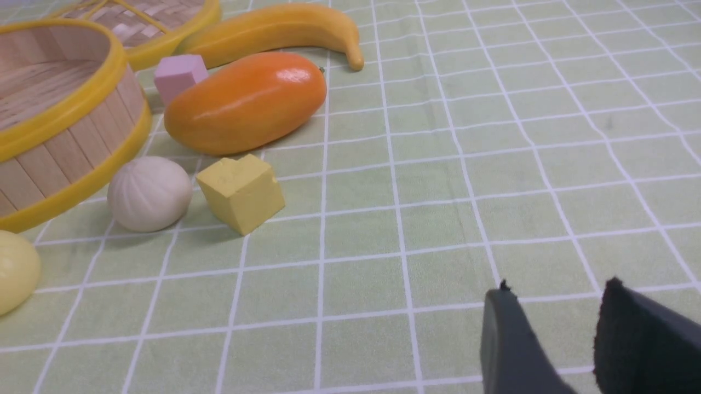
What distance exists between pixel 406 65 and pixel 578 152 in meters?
0.18

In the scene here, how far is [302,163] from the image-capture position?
0.36 meters

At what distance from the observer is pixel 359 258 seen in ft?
0.94

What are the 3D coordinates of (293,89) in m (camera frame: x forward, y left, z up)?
(0.357, 0.049, 0.084)

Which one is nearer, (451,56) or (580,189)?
(580,189)

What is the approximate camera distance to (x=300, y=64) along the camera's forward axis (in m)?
0.37

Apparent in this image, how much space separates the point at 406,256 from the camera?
0.28 m

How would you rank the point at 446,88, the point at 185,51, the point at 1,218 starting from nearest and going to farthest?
1. the point at 1,218
2. the point at 446,88
3. the point at 185,51

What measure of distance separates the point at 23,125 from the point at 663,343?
35.4 centimetres

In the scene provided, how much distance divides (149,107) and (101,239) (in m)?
0.16

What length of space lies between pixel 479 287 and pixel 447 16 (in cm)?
33.1

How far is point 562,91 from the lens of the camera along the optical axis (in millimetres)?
383

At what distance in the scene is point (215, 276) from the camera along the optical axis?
0.29 metres

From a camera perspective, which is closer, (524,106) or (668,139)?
(668,139)

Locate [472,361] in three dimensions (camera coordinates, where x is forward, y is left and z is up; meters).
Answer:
(0.234, -0.052, -0.073)

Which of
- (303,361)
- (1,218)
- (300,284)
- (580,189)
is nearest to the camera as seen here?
(303,361)

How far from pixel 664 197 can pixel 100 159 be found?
1.221ft

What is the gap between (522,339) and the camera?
0.299 feet

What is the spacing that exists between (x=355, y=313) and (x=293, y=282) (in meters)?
0.04

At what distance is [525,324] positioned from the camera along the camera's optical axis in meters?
0.10

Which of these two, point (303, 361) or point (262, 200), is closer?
point (303, 361)

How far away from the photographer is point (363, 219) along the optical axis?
0.31m

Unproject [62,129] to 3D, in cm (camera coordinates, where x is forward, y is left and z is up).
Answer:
(32.8, 19.6, 5.0)
